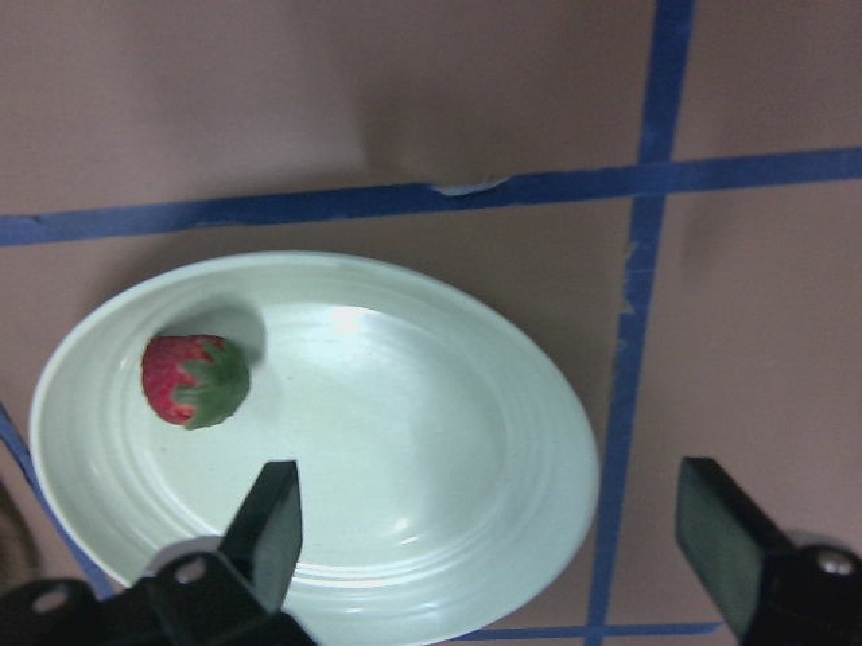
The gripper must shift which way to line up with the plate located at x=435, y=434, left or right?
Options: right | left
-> left
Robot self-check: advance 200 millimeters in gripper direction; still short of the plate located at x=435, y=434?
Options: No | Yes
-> No
